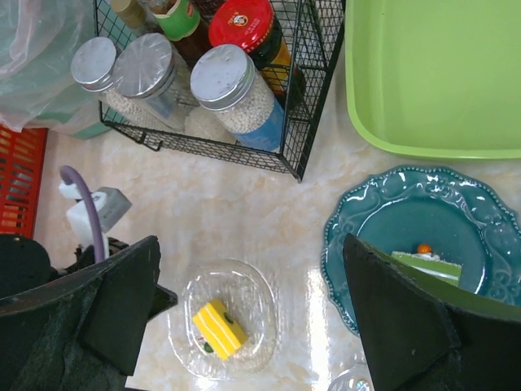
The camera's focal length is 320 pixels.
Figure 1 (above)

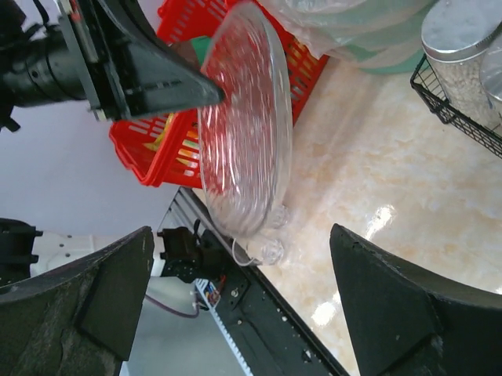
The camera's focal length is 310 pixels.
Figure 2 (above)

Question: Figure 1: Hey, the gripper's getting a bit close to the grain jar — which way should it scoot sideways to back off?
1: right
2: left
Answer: 1

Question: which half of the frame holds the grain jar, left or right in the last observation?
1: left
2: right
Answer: 2

